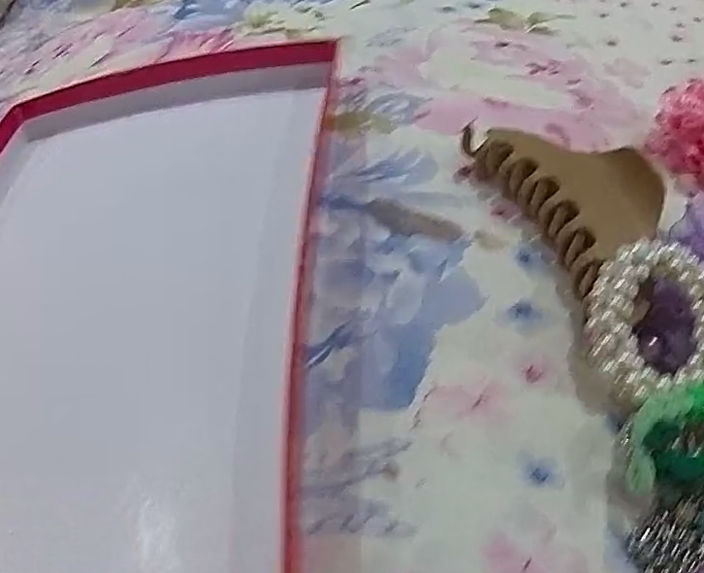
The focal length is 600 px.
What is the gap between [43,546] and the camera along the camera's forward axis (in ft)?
0.592

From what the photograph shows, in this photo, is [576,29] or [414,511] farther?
[576,29]

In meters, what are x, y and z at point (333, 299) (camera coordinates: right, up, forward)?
(-0.007, -0.005, 0.235)

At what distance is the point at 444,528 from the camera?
17.1 centimetres

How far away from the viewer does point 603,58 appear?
36.3 centimetres

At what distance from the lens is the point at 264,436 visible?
0.197 m

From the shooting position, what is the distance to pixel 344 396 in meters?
0.206

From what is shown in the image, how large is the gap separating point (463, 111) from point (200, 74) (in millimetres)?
152

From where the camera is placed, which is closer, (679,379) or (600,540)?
(600,540)

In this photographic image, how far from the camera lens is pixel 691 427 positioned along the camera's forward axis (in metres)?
0.168

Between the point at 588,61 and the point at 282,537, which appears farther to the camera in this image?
the point at 588,61

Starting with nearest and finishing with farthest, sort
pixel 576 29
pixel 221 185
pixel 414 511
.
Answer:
pixel 414 511, pixel 221 185, pixel 576 29

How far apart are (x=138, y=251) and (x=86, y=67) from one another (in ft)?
0.759

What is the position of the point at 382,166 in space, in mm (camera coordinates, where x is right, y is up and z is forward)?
(13, 57, 283)

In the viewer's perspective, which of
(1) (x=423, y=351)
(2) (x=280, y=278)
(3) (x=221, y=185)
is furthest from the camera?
(3) (x=221, y=185)

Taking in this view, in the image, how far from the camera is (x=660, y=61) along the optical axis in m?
0.362

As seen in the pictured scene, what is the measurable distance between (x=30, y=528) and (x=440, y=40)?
342mm

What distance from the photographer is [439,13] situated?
0.388m

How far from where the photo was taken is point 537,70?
34.1cm

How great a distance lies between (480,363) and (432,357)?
0.017 m

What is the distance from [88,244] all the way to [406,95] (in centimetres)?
17.8

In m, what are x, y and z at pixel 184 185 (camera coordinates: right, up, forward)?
(-0.084, 0.052, 0.290)

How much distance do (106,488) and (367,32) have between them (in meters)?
0.310
